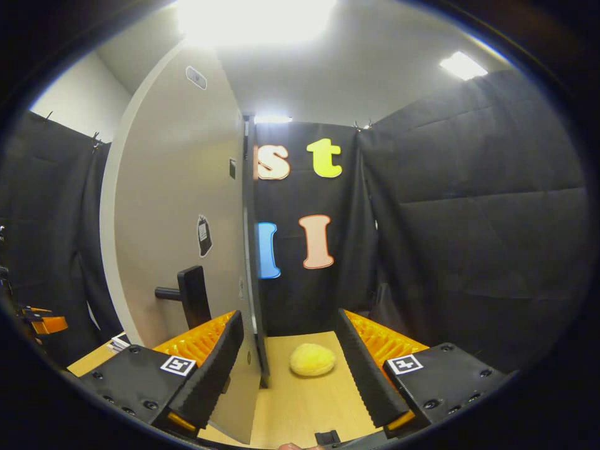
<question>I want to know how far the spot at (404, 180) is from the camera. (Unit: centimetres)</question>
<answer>Somewhere near 75.0cm.</answer>
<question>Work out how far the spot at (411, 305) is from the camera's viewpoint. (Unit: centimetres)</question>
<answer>Estimated at 68.8cm.</answer>
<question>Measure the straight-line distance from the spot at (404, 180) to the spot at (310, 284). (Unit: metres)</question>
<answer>Looks like 0.728m.</answer>
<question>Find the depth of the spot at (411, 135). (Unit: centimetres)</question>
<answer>Roughly 67.8cm.</answer>
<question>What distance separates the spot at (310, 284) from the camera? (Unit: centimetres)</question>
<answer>It's about 99.7cm away.</answer>
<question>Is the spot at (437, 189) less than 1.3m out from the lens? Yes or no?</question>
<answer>yes</answer>
